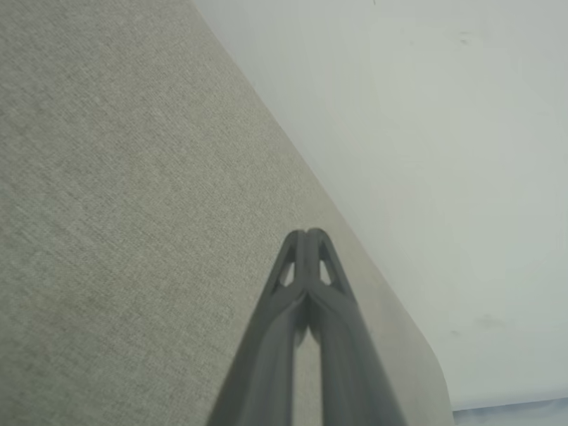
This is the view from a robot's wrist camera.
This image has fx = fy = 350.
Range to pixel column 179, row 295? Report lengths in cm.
roughly 21.3 centimeters
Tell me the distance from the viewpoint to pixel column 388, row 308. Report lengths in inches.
roughly 19.9 inches
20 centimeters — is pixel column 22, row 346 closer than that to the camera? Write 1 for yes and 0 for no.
1
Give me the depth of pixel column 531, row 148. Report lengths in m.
roughly 0.564 meters
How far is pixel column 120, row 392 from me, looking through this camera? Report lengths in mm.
roughly 172 millimeters
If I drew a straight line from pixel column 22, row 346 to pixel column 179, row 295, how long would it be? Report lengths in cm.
roughly 8.0 centimeters
